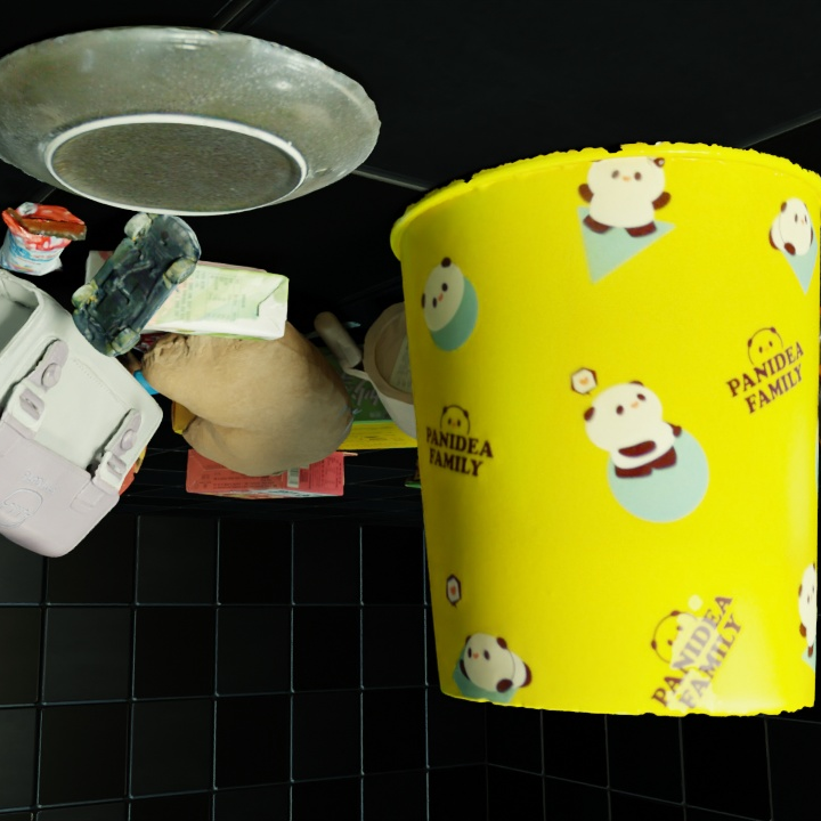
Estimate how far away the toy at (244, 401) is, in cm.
79.9
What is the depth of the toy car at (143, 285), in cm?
57.7
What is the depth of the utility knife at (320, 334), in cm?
81.2
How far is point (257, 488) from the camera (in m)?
0.974
